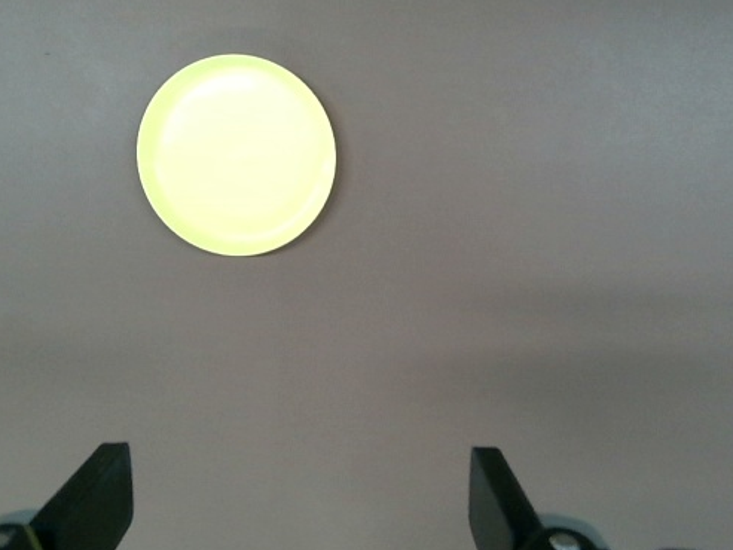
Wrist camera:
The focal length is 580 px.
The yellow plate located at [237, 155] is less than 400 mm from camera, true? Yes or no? no
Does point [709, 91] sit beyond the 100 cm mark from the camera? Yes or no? no
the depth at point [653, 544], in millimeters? approx. 619 mm
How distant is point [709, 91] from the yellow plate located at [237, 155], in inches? approx. 17.7 in
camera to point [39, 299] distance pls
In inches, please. approx. 22.0 in
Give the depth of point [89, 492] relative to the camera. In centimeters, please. approx. 12.4 cm
